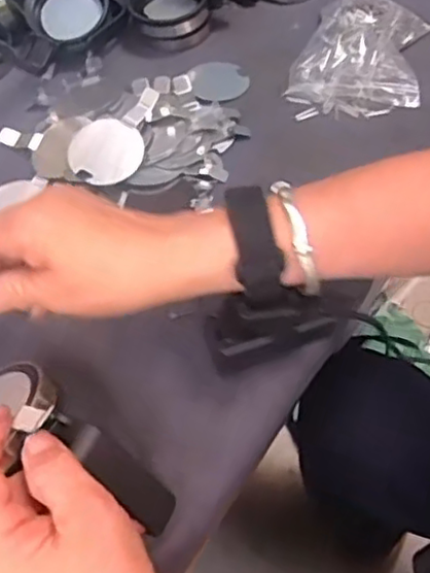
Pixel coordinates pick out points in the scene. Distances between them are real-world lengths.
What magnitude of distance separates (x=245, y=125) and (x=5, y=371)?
26.0cm

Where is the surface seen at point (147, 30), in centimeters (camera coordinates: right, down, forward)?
(-5.9, -22.5, 58.3)

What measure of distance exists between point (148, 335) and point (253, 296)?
0.098 meters

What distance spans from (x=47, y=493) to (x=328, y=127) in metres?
0.350

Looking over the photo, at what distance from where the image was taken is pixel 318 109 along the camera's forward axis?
540 mm

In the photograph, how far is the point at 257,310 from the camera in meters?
0.366

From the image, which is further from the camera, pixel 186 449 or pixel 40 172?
pixel 40 172

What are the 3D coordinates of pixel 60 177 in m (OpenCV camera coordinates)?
(-0.113, -0.080, 0.501)

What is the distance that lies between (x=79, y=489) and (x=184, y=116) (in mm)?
306

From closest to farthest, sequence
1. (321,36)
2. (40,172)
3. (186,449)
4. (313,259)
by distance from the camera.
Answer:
1. (313,259)
2. (186,449)
3. (40,172)
4. (321,36)

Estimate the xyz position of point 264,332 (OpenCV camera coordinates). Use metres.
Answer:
(0.027, 0.024, 0.369)

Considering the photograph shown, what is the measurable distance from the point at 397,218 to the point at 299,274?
6.0cm

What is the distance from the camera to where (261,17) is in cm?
61.7

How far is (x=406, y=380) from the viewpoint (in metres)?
0.524

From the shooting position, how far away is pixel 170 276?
351 mm

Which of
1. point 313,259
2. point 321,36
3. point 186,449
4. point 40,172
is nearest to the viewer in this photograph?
point 313,259

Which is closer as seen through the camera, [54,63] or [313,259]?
[313,259]

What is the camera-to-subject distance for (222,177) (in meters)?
0.506

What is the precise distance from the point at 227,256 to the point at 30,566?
16.1 cm

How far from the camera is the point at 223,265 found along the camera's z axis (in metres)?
0.350

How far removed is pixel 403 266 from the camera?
361 mm

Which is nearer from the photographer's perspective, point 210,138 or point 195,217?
point 195,217

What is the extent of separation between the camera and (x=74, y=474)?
12.74 inches
